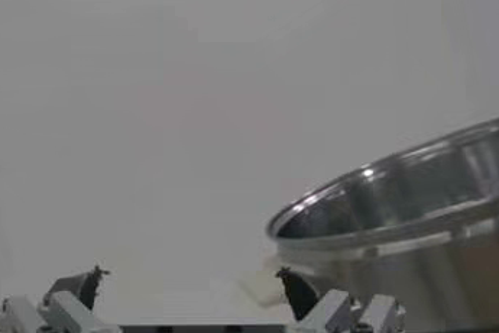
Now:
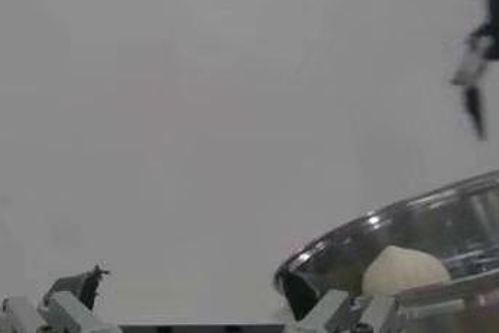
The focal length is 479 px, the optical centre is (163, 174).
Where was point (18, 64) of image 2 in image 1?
[11, 23]
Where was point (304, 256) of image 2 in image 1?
[298, 208]
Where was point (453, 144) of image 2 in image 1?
[449, 102]
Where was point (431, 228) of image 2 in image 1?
[424, 178]
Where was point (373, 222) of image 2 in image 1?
[368, 174]
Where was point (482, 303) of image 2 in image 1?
[468, 234]
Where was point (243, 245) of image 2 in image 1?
[239, 204]
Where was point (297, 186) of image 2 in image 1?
[292, 145]
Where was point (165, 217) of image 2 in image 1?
[162, 177]
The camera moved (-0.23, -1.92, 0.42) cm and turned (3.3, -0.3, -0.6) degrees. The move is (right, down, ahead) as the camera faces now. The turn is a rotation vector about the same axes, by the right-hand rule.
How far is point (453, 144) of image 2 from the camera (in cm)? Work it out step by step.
In image 1: (449, 102)
Lens distortion: small
Without the rotation = (449, 102) rotated by (-3.3, 0.3, 0.6) degrees = (451, 133)
Parallax in y = 133 − 144 = -11 px
Pixels from centre = 133 − 174 = -41 px
Depth = (focal length × move down − pixels from centre × move ahead) / parallax = (479 × (-1.92) − (-41) × 0.42) / (-11) = (-919.68 − (-17.22)) / (-11) = -902.46 / (-11) = 82.0 cm
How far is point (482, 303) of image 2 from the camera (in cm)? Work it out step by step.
In image 1: (468, 234)
Lens distortion: small
Without the rotation = (468, 234) rotated by (-3.3, 0.3, 0.6) degrees = (474, 266)
Parallax in y = 266 − 303 = -37 px
Pixels from centre = 266 − 174 = 92 px
Depth = (focal length × move down − pixels from centre × move ahead) / parallax = (479 × (-1.92) − 92 × 0.42) / (-37) = (-919.68 − 38.64) / (-37) = -958.32 / (-37) = 25.9 cm
